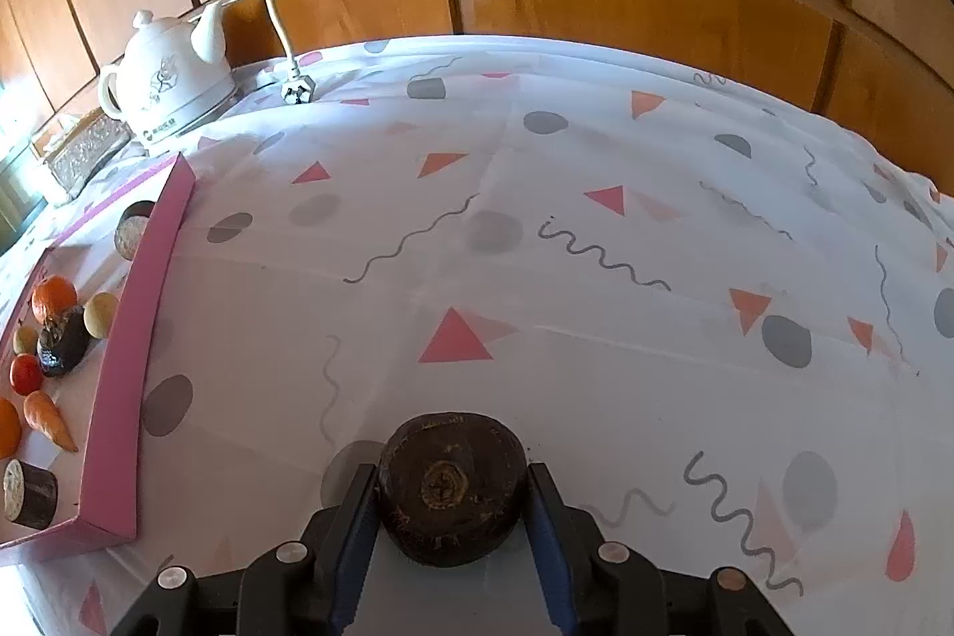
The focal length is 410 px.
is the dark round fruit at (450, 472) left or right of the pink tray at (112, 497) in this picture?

right

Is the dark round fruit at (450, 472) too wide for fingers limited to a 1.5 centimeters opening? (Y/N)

Y

